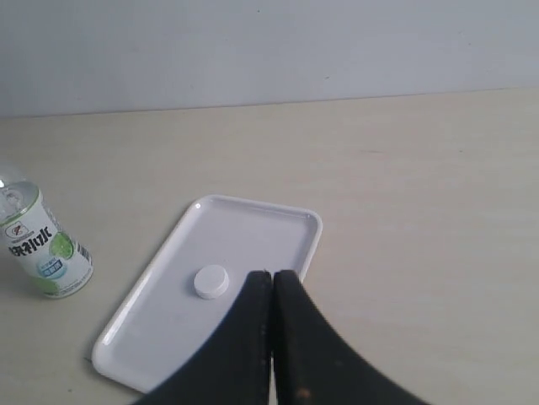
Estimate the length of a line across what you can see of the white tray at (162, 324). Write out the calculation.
True size ≈ 28.5 cm
Edge pixels: (92, 354), (293, 207)
Apparent size = √((293 - 92)² + (354 - 207)²) = 249 px
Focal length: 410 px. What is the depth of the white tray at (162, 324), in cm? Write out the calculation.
Distance = focal length · true size / apparent size = 410 · 28.5 / 249 = 46.9 cm
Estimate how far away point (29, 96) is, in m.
0.87
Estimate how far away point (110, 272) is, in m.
0.54
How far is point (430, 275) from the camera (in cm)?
45.0
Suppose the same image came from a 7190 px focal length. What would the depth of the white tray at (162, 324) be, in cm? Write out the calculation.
Distance = focal length · true size / apparent size = 7190 · 28.5 / 249 = 823.0 cm
